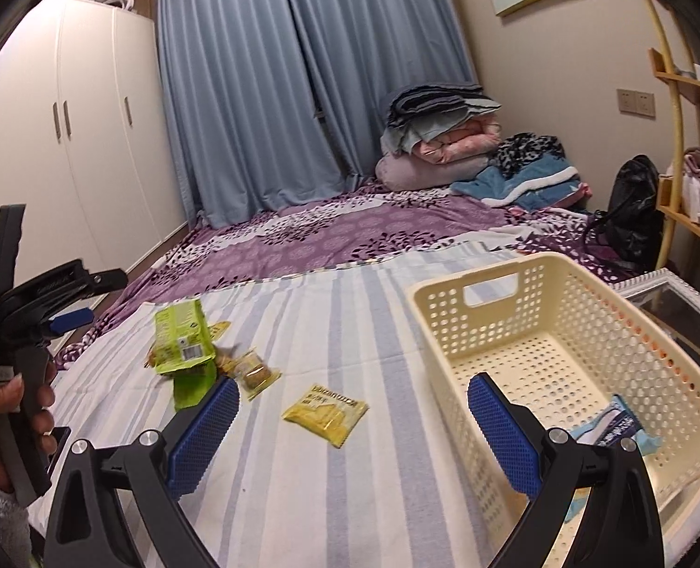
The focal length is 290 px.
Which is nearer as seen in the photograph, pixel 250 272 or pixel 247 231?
pixel 250 272

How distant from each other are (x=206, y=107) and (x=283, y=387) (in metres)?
1.63

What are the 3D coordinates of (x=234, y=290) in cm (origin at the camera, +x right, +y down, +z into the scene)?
(-34.0, 1.7, 80.2)

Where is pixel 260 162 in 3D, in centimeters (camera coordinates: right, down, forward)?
(-50.3, -68.5, 146.1)

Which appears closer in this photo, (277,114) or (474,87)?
(474,87)

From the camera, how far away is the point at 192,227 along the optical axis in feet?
4.95

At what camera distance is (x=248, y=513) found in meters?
0.18

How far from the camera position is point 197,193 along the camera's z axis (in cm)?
149.7

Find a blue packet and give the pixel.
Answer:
[615, 428]

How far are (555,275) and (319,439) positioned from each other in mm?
311

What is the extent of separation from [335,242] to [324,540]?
89.3 centimetres

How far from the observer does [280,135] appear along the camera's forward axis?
4.573ft

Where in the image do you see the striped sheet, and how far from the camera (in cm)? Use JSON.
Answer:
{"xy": [317, 500], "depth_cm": 19.3}

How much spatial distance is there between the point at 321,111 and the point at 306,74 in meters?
0.24

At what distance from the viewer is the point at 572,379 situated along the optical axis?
0.23 metres

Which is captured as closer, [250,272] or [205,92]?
[250,272]

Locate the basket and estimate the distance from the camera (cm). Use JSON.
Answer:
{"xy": [532, 285], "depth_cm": 27.6}

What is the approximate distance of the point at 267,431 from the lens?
0.895 ft

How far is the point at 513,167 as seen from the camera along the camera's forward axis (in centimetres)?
99.8

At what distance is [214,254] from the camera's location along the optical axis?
1.17m
